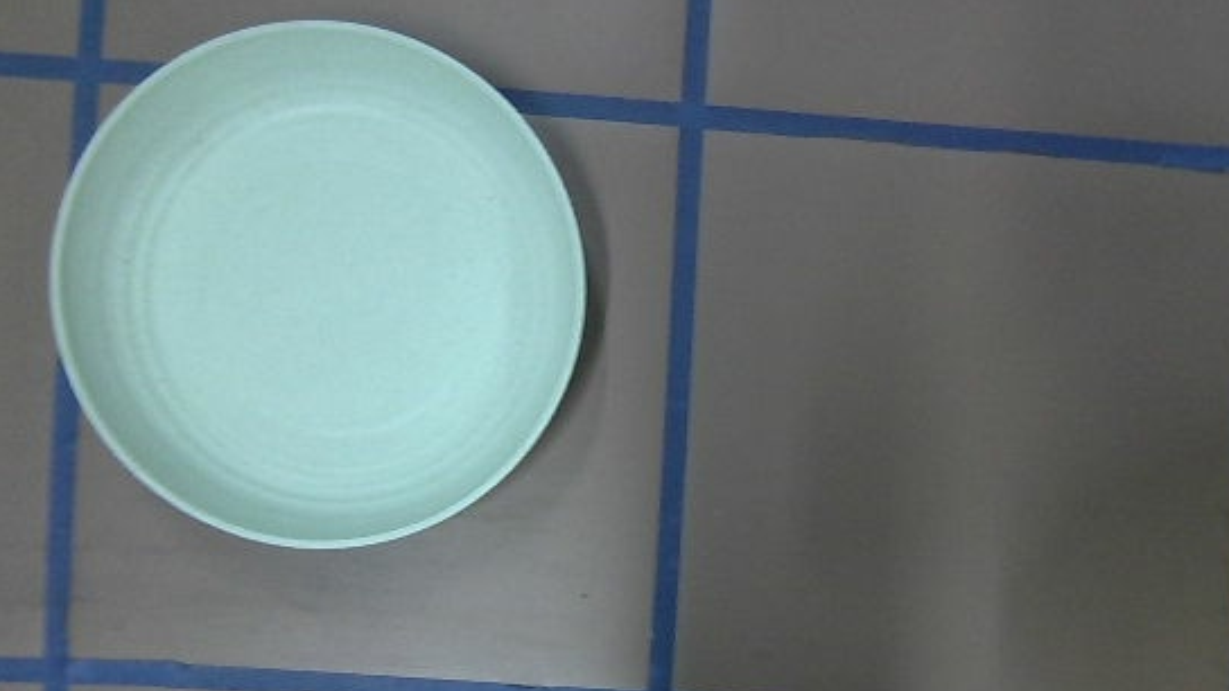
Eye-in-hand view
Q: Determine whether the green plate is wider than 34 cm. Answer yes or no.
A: No.
